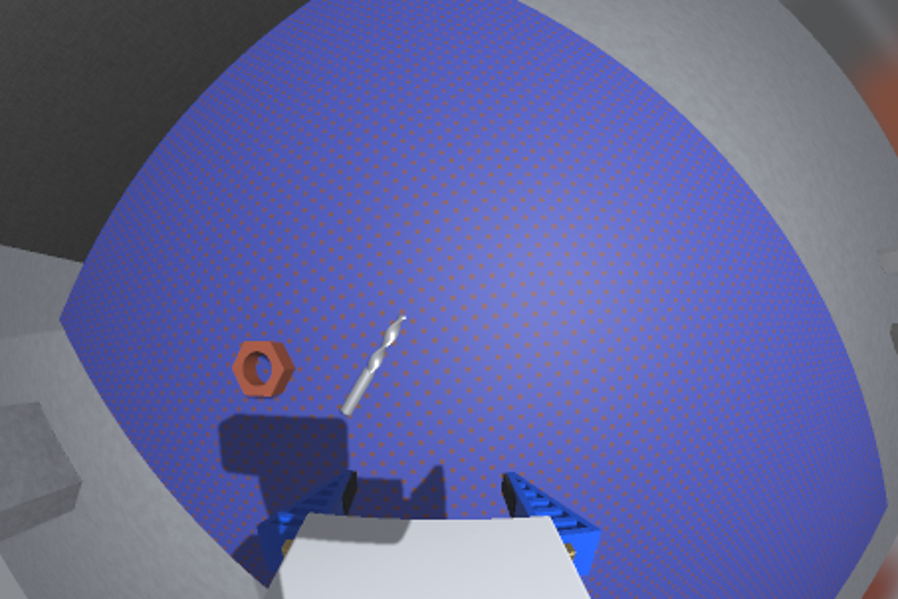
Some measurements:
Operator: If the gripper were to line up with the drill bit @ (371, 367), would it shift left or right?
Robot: left
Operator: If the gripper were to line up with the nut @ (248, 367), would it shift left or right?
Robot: left
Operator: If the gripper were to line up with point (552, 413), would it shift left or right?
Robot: right
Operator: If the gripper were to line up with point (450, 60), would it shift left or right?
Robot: right
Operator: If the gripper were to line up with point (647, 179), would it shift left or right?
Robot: right
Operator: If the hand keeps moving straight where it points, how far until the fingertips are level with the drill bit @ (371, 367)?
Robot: roughly 4.0 inches
